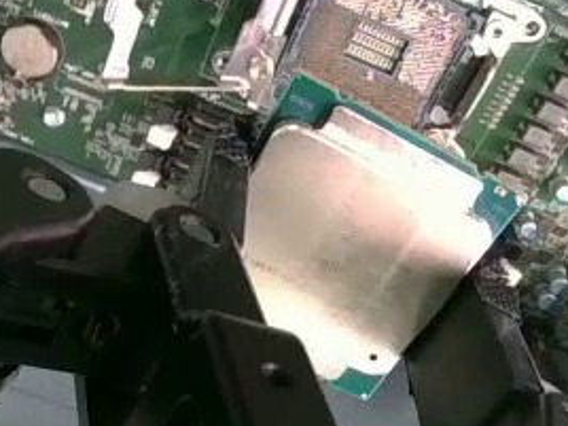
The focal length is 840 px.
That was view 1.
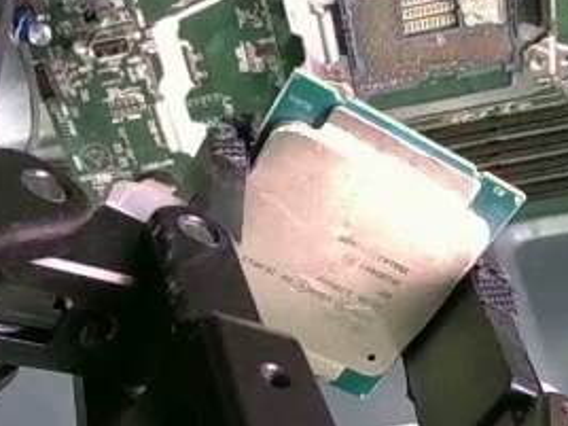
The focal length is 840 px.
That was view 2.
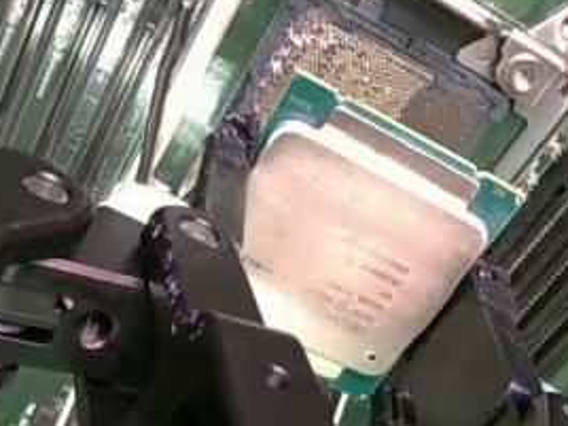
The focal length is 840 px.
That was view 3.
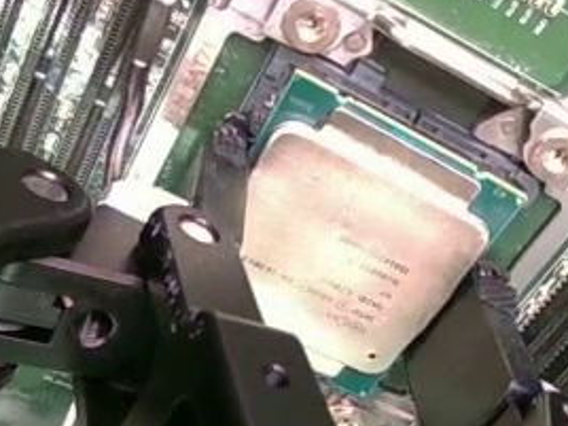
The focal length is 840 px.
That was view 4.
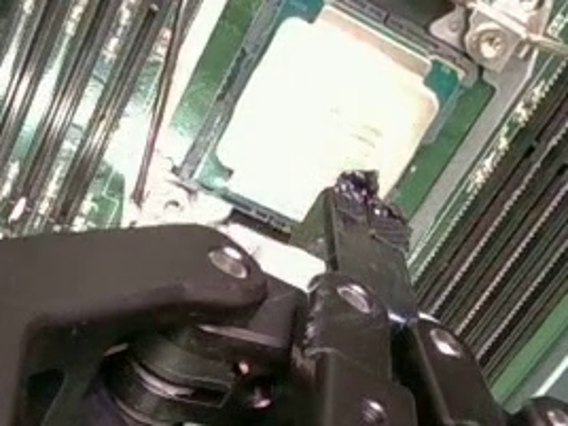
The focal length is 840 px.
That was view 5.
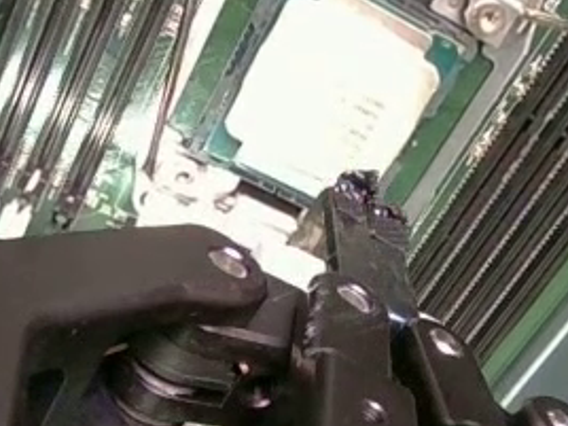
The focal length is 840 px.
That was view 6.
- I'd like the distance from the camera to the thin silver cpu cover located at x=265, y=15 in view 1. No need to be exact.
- 29 cm
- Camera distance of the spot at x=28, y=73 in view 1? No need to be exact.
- 31 cm
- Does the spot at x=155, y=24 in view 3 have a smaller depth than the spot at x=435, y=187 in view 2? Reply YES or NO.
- NO
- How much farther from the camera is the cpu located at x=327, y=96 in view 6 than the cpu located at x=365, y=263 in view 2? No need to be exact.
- 6 cm
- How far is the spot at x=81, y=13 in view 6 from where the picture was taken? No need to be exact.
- 20 cm
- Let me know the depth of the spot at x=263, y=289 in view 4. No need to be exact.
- 15 cm
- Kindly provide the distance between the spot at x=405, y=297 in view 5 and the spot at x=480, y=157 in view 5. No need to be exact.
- 8 cm
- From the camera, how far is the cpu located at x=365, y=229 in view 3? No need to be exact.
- 14 cm
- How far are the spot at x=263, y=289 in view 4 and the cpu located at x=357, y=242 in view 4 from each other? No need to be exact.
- 2 cm
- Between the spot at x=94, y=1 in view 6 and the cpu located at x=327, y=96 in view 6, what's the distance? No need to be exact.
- 6 cm
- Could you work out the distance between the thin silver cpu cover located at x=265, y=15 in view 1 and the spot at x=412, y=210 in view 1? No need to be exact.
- 17 cm
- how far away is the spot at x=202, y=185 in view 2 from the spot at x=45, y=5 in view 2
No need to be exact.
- 19 cm
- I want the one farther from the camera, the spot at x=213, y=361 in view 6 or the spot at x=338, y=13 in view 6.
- the spot at x=338, y=13 in view 6
